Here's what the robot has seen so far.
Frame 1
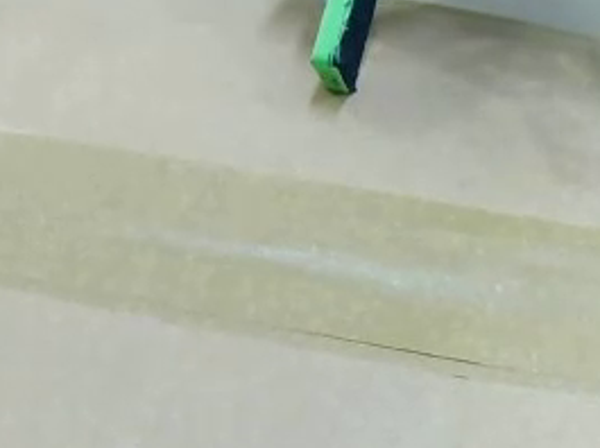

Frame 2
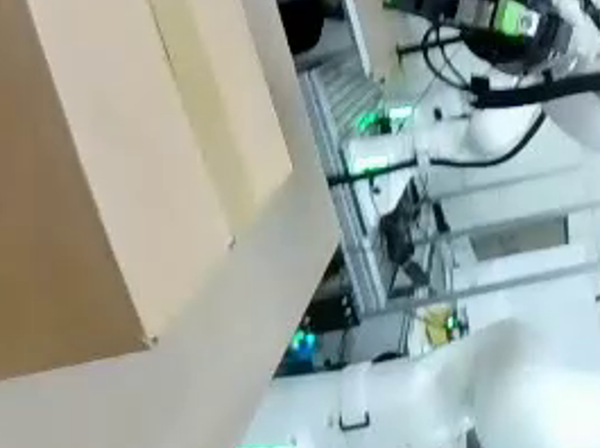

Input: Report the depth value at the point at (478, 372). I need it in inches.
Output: 31.5 inches
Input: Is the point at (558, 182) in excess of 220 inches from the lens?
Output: no
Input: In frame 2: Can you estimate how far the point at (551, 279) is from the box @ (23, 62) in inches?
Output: 69.4 inches
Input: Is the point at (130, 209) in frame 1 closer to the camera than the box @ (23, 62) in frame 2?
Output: yes
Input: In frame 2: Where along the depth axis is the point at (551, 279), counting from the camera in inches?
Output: 74.1 inches
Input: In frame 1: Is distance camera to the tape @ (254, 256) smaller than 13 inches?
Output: yes
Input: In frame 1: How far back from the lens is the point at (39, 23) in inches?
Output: 10.5 inches
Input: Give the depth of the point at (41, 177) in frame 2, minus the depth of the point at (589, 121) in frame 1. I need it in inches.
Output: 2.1 inches
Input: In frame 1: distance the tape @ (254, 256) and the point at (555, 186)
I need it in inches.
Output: 3.1 inches
